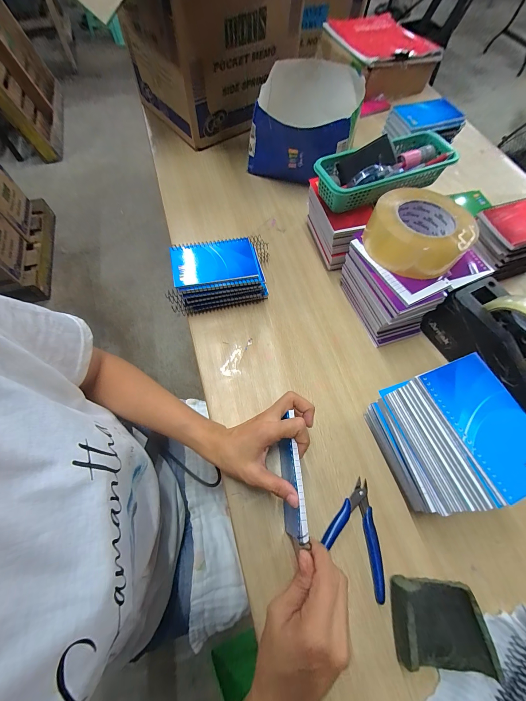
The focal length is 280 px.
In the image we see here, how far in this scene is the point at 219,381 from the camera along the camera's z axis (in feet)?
1.370

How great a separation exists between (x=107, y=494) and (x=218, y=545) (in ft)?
1.032

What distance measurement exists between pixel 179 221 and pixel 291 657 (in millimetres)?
739

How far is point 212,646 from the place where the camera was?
999 mm

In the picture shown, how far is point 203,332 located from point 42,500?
30.2 cm

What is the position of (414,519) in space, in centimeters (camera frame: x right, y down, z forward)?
(18.9, 21.3, 35.9)

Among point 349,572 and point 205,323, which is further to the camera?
point 205,323

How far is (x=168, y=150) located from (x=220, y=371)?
2.046 ft

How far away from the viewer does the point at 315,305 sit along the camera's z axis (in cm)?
49.7

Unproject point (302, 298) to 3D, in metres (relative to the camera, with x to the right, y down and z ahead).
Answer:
(0.070, -0.094, 0.504)

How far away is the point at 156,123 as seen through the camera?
0.702 metres

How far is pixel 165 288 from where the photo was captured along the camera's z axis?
1509 millimetres

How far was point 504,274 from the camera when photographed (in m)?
0.572

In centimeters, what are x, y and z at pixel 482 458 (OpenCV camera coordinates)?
(20.6, 10.2, 27.2)

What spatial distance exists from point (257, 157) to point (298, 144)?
11.1 cm

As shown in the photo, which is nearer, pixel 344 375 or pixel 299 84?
pixel 344 375

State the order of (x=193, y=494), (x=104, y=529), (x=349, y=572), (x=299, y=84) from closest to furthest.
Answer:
(x=104, y=529) < (x=349, y=572) < (x=193, y=494) < (x=299, y=84)

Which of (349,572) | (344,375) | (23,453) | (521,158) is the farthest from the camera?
(521,158)

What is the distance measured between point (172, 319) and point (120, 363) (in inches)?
45.47

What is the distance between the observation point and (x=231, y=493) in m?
0.356

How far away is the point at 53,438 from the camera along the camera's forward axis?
0.205 meters

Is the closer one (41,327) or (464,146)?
(41,327)

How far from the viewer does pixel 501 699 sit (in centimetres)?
29.8
